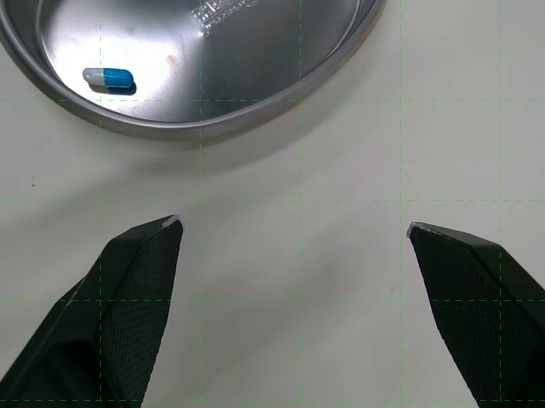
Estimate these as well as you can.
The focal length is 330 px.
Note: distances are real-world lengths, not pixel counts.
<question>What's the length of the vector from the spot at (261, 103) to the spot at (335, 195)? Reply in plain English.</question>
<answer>About 5.2 centimeters.</answer>
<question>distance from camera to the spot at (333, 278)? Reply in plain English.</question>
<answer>Around 13.5 centimeters.</answer>
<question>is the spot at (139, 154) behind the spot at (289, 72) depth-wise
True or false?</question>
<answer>False.</answer>
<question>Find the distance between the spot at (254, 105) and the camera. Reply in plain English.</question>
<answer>Somewhere near 14.0 centimeters.</answer>
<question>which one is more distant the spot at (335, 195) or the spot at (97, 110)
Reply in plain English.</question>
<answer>The spot at (335, 195), by depth.</answer>
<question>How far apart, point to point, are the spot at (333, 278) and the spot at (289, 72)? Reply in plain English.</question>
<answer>9.9 centimeters or so.</answer>
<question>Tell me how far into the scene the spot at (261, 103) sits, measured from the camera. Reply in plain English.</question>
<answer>Roughly 14.1 centimeters.</answer>
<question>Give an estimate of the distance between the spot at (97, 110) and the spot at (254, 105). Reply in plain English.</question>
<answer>Close to 6.0 centimeters.</answer>
